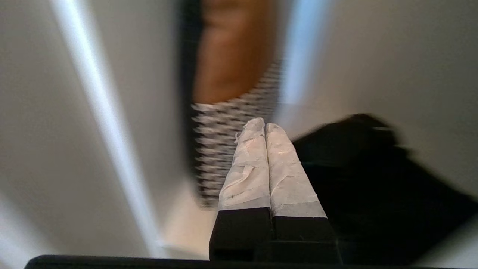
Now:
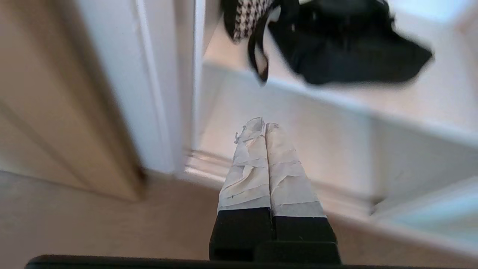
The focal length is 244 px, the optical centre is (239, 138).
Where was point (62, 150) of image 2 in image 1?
out of view
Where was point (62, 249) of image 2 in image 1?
out of view
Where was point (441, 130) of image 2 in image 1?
out of view
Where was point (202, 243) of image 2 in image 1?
out of view
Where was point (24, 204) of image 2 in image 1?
out of view
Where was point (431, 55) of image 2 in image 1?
out of view
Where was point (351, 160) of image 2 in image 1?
out of view
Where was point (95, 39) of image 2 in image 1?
out of view
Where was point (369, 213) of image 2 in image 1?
out of view
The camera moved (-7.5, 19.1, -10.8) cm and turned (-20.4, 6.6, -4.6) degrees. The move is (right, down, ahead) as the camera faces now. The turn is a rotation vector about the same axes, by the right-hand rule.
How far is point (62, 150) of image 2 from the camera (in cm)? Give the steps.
Same point in image 1: out of view, so can't triangulate
Depth by eye ≈ 51.6 cm
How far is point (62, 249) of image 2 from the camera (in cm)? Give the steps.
Same point in image 1: out of view, so can't triangulate
Depth by eye ≈ 74.8 cm
